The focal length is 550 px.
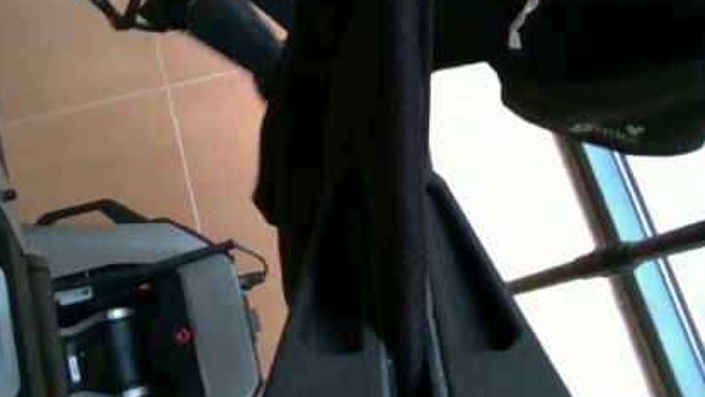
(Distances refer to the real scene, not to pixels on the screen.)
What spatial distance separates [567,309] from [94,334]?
1021 mm

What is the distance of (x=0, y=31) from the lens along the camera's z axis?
1353 millimetres

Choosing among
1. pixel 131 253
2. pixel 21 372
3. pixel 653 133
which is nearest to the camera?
pixel 21 372

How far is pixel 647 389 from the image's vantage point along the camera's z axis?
1.257 meters

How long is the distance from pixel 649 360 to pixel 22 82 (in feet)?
5.348

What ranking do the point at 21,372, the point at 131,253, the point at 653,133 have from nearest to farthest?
the point at 21,372, the point at 653,133, the point at 131,253

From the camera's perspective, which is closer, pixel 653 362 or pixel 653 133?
pixel 653 133

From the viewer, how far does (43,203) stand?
1.254m

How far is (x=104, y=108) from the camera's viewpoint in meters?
1.318

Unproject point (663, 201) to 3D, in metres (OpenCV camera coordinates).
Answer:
(0.724, 0.009, 1.301)

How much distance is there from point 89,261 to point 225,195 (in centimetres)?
36.3

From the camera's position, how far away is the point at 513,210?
4.363 ft

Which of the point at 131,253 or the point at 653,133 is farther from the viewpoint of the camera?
the point at 131,253

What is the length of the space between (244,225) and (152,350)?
361 millimetres

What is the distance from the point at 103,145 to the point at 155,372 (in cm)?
57.8

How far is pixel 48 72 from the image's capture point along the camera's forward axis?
133.3 centimetres

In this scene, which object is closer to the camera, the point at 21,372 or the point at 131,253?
the point at 21,372

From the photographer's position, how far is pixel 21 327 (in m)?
0.410

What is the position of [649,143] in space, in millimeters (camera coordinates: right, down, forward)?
(362, -66, 681)

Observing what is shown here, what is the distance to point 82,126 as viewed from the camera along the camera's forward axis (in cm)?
130.4

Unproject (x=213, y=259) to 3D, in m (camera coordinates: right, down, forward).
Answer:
(-0.265, 0.117, 1.031)

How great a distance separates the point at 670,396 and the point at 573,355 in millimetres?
235

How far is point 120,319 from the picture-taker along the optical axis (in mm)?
1019
